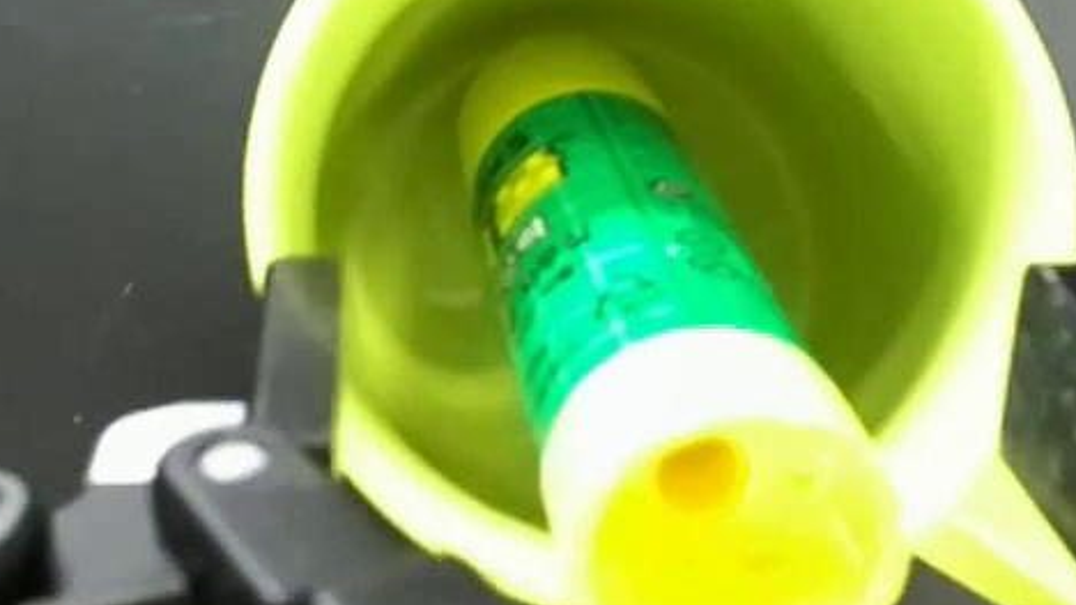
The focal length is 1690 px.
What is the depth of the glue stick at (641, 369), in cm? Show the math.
Real size: about 2.7 cm
Opposite edges: (526, 397), (794, 334)
Apparent size = sqrt((794 - 526)^2 + (397 - 334)^2) = 275 px
Distance from the camera = focal length * real size / apparent size = 1690 * 2.7 / 275 = 16.6 cm
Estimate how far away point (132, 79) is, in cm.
27.4
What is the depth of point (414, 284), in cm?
24.5
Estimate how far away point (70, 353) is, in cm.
26.9
